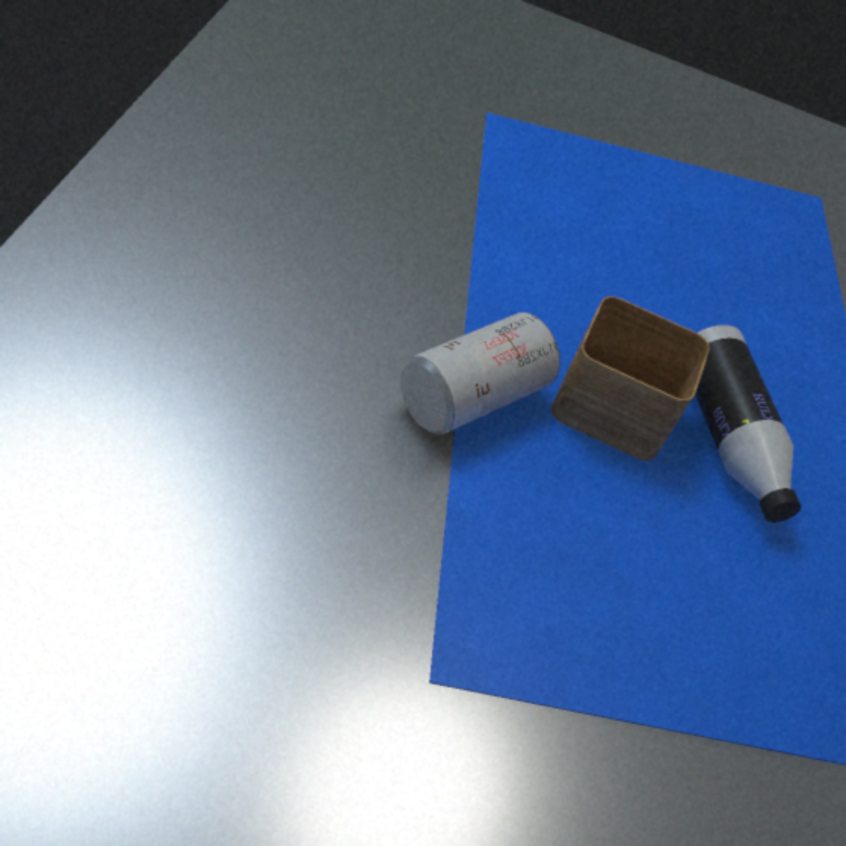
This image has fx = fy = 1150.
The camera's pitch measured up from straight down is 41°.
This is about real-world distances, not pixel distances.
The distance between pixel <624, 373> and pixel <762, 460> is 0.149m.
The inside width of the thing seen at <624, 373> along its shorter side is 0.081m.
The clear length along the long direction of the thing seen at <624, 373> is 0.094m.
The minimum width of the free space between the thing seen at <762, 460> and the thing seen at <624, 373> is 0.013m.
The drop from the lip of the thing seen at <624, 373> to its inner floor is 0.078m.
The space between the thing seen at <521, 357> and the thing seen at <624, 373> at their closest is 0.007m.
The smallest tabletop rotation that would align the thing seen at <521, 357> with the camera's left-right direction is 37°.
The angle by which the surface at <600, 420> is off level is 90°.
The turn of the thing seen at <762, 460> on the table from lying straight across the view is 80°.
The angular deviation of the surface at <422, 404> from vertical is 0°.
